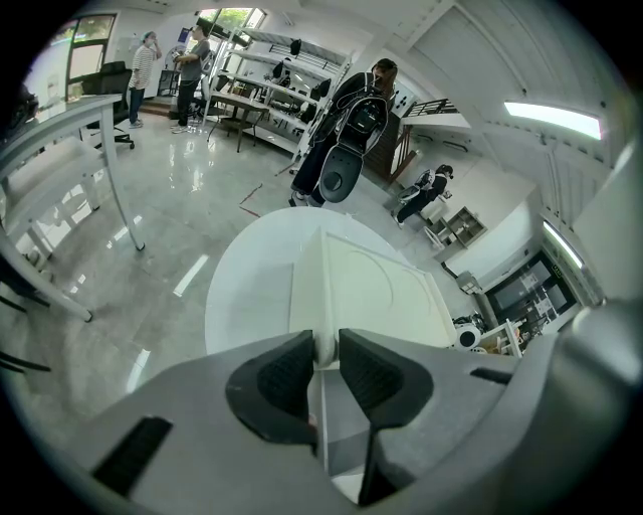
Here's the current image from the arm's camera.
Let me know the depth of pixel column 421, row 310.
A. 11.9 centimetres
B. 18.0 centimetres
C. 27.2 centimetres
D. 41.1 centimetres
B.

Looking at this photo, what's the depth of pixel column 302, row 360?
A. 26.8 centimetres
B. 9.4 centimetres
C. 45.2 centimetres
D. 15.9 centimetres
B.

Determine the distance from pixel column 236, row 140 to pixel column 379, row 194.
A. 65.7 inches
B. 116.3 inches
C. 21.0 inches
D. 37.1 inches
B.

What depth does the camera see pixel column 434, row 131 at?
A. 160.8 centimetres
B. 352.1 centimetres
B.

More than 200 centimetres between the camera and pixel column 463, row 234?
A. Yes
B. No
A.

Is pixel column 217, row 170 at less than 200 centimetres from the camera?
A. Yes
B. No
A.

